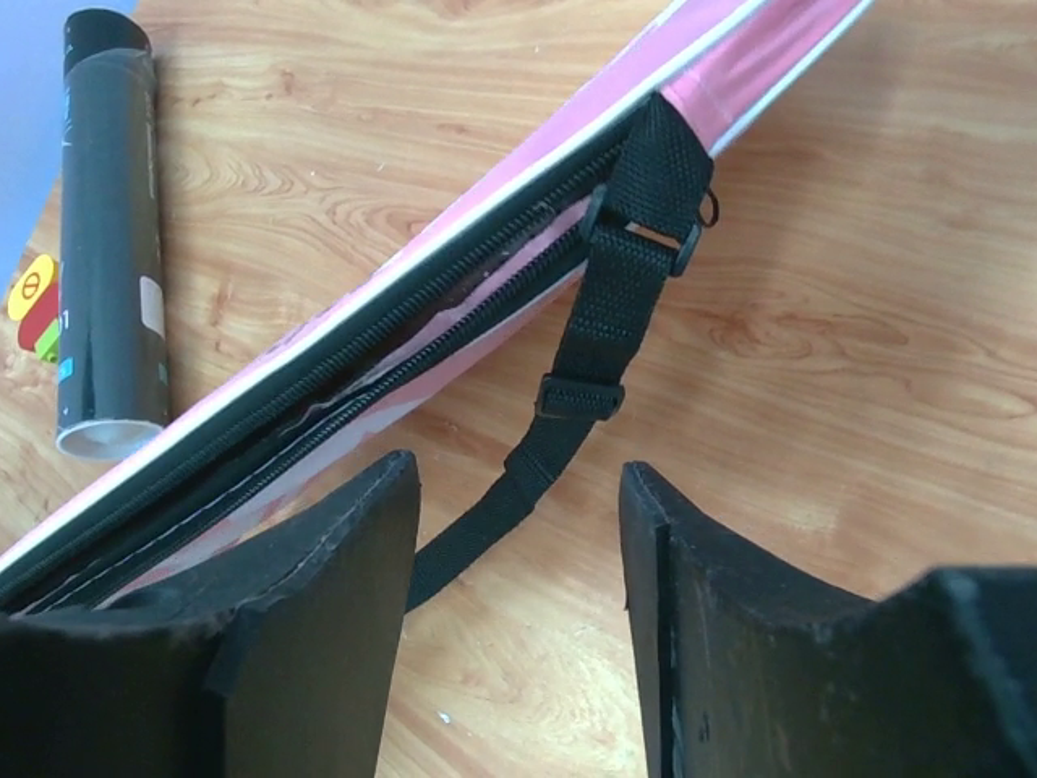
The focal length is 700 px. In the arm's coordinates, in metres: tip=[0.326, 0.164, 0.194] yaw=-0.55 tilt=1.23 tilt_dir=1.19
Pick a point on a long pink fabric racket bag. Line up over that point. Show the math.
Long pink fabric racket bag: at (592, 209)
Going straight down, the gripper lands at: (718, 539)
Gap right in the image ~ 0.019 m (measured in the arm's xy plane; from this camera angle, the point appears left of the landing spot)
Gap up in the image ~ 0.059 m
Image right, in the arm's axes = (cos(yaw), sin(yaw)) = (cos(-0.55), sin(-0.55)) = (0.853, -0.523)
Image up, in the arm's axes = (-sin(yaw), cos(yaw)) = (0.523, 0.853)
Move = gap right * image right + gap up * image up = 0.019 * (0.853, -0.523) + 0.059 * (0.523, 0.853) = (0.047, 0.040) m
Goal = tip + move = (0.326, 0.164) + (0.047, 0.040) = (0.373, 0.204) m
Length of the move = sqrt(0.047**2 + 0.040**2) = 0.062 m
Lined up already (within 0.02 m)? 0.062 >= 0.02, so no
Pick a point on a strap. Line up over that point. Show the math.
Strap: at (653, 193)
Going straight down, the gripper lands at: (718, 539)
Gap right in the image ~ 0.033 m (measured in the arm's xy plane; from this camera angle, the point appears left of the landing spot)
Gap up in the image ~ 0.059 m
Image right, in the arm's axes = (cos(yaw), sin(yaw)) = (cos(-0.55), sin(-0.55)) = (0.853, -0.523)
Image up, in the arm's axes = (-sin(yaw), cos(yaw)) = (0.523, 0.853)
Move = gap right * image right + gap up * image up = 0.033 * (0.853, -0.523) + 0.059 * (0.523, 0.853) = (0.059, 0.033) m
Goal = tip + move = (0.326, 0.164) + (0.059, 0.033) = (0.385, 0.197) m
Length of the move = sqrt(0.059**2 + 0.033**2) = 0.068 m
Lined up already (within 0.02 m)? 0.068 >= 0.02, so no
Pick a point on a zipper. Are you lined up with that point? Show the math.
Zipper: at (33, 574)
Going straight down, the gripper lands at: (718, 539)
Gap right in the image ~ -0.161 m
Gap up in the image ~ -0.019 m
Image right, in the arm's axes = (cos(yaw), sin(yaw)) = (cos(-0.55), sin(-0.55)) = (0.853, -0.523)
Image up, in the arm's axes = (-sin(yaw), cos(yaw)) = (0.523, 0.853)
Move = gap right * image right + gap up * image up = -0.161 * (0.853, -0.523) + (-0.019) * (0.523, 0.853) = (-0.147, 0.068) m
Goal = tip + move = (0.326, 0.164) + (-0.147, 0.068) = (0.179, 0.232) m
Length of the move = sqrt((-0.147)**2 + 0.068**2) = 0.162 m
Lined up (within 0.02 m)? 0.162 >= 0.02, so no
